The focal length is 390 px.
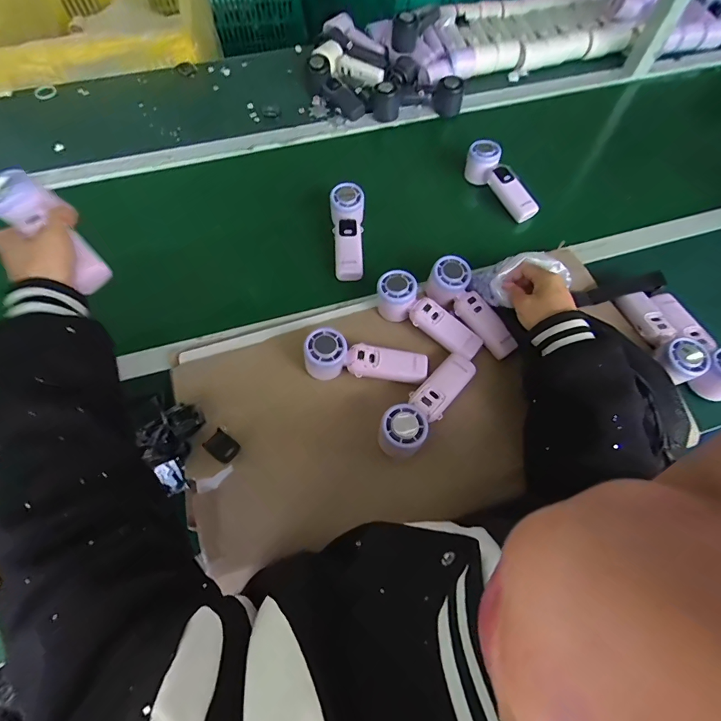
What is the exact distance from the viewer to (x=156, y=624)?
21.1 centimetres

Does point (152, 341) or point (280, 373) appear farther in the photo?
point (152, 341)

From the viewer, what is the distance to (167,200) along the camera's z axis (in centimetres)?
87.7

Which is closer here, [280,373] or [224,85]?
[280,373]

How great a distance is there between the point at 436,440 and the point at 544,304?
0.220 m

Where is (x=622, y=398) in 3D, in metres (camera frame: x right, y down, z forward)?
(0.286, 0.042, 0.430)

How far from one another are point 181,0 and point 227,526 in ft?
3.793

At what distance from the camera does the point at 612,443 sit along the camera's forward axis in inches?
16.78

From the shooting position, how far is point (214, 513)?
18.70 inches

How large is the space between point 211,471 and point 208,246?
61.4 cm

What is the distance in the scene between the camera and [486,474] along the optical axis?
512 millimetres

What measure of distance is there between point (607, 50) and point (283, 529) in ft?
4.006

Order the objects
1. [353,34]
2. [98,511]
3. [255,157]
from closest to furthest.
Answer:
[98,511], [255,157], [353,34]

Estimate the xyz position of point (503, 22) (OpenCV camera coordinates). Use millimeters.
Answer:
(323, -764, 888)

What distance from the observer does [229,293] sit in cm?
95.4

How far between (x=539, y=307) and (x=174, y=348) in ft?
1.622

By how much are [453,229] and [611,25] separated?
1.807ft

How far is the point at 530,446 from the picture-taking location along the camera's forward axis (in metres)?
0.474

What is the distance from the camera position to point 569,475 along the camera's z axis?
0.455 m

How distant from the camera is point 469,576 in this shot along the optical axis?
0.233 meters

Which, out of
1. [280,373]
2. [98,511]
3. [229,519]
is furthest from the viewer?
[280,373]

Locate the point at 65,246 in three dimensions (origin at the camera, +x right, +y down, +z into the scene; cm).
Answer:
(-28.7, -11.1, 38.3)

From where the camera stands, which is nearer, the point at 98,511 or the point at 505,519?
the point at 98,511
